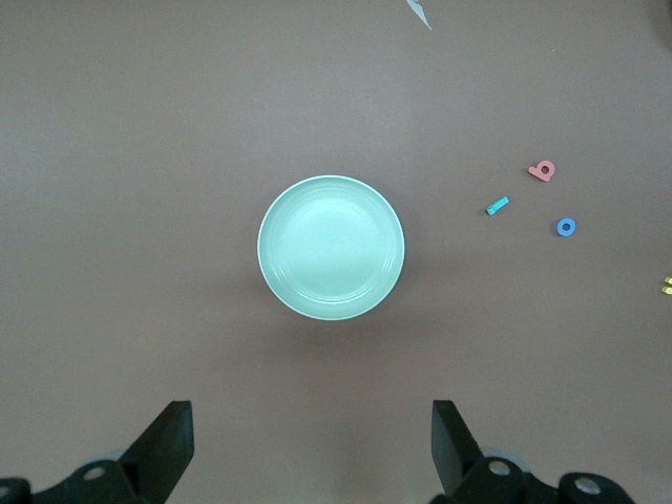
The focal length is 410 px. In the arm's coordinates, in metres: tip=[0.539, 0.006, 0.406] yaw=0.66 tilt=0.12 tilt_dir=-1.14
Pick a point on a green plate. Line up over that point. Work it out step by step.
Green plate: at (330, 246)
Where the gripper would land: (340, 240)
Error right in the picture ≈ -0.013 m
Error up in the picture ≈ -0.007 m
Picture right, in the arm's axes = (cos(yaw), sin(yaw)) = (cos(0.66), sin(0.66)) = (0.790, 0.613)
Picture up, in the arm's axes = (-sin(yaw), cos(yaw)) = (-0.613, 0.790)
Move = error right × picture right + error up × picture up = -0.013 × (0.790, 0.613) + (-0.007) × (-0.613, 0.790) = (-0.006, -0.013) m
New position = tip + move = (0.539, 0.006) + (-0.006, -0.013) = (0.533, -0.007) m
Distance to move = √((-0.006)² + (-0.013)²) = 0.014 m
Lined up to begin with (within 0.02 m)? 0.014 < 0.02, so yes
